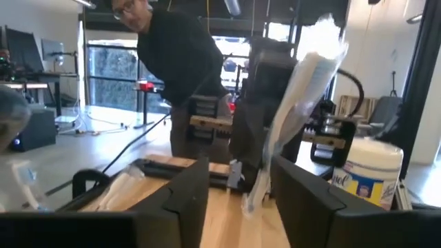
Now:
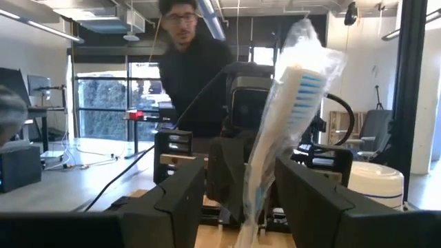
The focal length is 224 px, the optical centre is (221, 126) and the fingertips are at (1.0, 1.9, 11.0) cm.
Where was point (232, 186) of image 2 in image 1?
[253, 144]
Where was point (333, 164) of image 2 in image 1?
[339, 134]
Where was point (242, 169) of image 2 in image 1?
[263, 132]
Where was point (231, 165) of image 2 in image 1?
[252, 127]
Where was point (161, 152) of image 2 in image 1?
[191, 114]
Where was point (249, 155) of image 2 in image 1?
[270, 120]
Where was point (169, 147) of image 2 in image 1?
[197, 111]
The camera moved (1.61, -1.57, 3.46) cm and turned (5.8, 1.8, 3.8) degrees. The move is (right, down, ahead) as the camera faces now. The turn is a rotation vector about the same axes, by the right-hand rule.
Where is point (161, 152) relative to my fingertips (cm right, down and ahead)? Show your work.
Same point in image 1: (191, 114)
Lens distortion: small
Without the rotation = (191, 114) rotated by (-5.8, -1.8, -3.8) degrees = (184, 139)
Disparity in x = 184 - 161 = 23 px
Pixels from centre = 184 - 221 = -37 px
Depth = (focal length · move right - pixels from centre · move ahead) / disparity = (224 · 1.61 - (-37) · 3.46) / 23 = (360.64 - (-128.02)) / 23 = 488.66 / 23 = 21.2 cm
Right of the camera = (x - centre x) · depth / focal length = (161 - 221) · 21.2 / 224 = -5.7 cm
Down from the camera = (y - centre y) · depth / focal length = (152 - 126) · 21.2 / 224 = 2.5 cm
From the fingertips = (right, down, depth) - fingertips = (-5.7, 2.5, 21.2) - (1.0, 1.9, 11.0) = (-6.7, 0.6, 10.2) cm
Between the fingers? no
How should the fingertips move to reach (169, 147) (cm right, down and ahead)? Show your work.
Same point in image 1: (197, 111)
Lens distortion: small
Without the rotation = (197, 111) rotated by (-5.8, -1.8, -3.8) degrees = (190, 136)
Disparity in x = 190 - 169 = 21 px
Pixels from centre = 190 - 221 = -31 px
Depth = (focal length · move right - pixels from centre · move ahead) / disparity = (224 · 1.61 - (-31) · 3.46) / 21 = (360.64 - (-107.26)) / 21 = 467.9 / 21 = 22.3 cm
Right of the camera = (x - centre x) · depth / focal length = (169 - 221) · 22.3 / 224 = -5.2 cm
Down from the camera = (y - centre y) · depth / focal length = (147 - 126) · 22.3 / 224 = 2.1 cm
From the fingertips = (right, down, depth) - fingertips = (-5.2, 2.1, 22.3) - (1.0, 1.9, 11.0) = (-6.2, 0.2, 11.3) cm
Between the fingers? no
